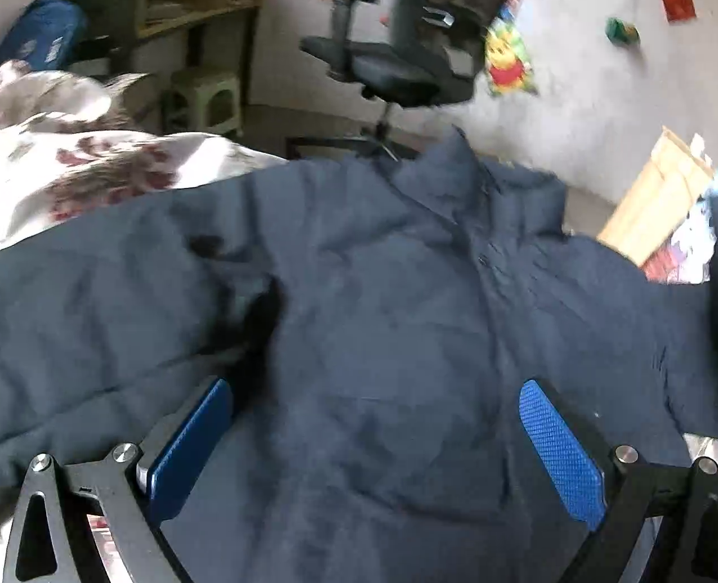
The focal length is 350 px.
the spot at (334,418) observed depth - 0.208 m.
the spot at (254,274) distance to camera - 0.260 m.
the spot at (600,381) range from camera - 0.266 m.
